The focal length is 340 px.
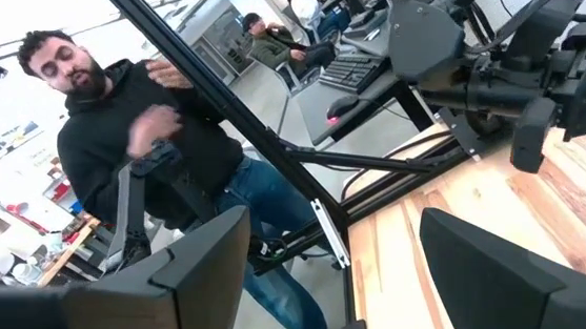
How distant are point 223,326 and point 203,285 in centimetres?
2.1

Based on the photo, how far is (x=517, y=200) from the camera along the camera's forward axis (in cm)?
52.4

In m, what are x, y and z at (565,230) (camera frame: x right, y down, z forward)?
(0.365, 0.089, 0.443)

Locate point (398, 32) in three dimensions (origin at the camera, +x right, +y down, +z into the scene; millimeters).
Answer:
(95, -120, 304)

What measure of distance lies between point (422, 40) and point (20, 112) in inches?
176.87

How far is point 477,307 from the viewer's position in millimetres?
76

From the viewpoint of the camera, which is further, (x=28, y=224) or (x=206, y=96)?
(x=28, y=224)

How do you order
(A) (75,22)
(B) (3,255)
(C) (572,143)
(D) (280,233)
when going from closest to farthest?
(C) (572,143), (D) (280,233), (B) (3,255), (A) (75,22)

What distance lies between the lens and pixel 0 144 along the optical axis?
3.518m

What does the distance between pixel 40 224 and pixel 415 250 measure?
334.7 cm

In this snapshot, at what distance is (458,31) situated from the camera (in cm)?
27.4

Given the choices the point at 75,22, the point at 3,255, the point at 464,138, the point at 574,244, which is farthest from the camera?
the point at 75,22

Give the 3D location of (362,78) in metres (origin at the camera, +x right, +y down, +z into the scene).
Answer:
(0.228, -0.282, 1.111)

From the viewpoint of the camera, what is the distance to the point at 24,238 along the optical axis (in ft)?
8.624

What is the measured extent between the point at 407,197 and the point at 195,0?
4.621m

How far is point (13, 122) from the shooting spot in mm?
3595

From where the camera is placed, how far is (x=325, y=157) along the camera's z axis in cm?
68.8

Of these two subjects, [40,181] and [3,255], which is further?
[40,181]

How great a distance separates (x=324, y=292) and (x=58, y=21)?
3657mm

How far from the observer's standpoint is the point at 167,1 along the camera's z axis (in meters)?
4.347

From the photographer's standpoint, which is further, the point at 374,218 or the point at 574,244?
the point at 374,218

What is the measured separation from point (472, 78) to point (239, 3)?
4978 millimetres

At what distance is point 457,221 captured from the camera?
9.2 cm
